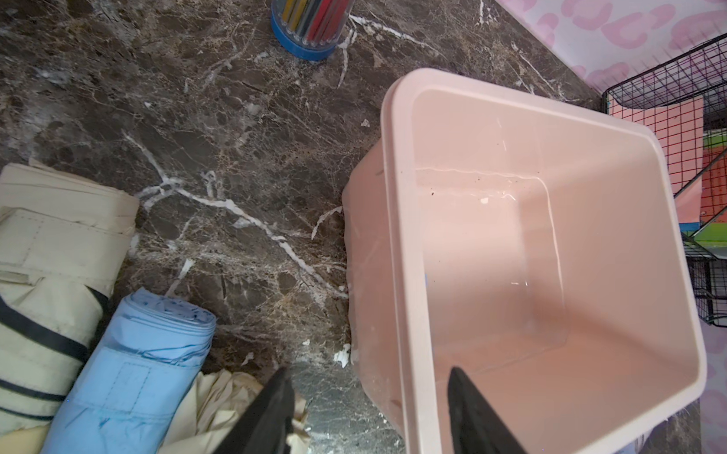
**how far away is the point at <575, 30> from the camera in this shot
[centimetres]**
46 centimetres

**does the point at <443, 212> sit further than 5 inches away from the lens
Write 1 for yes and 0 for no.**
1

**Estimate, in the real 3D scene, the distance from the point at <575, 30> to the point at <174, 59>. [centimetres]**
57 centimetres

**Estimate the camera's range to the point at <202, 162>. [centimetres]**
24 centimetres

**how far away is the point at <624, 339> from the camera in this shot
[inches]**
12 inches

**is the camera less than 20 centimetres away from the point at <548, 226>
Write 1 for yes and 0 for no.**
0

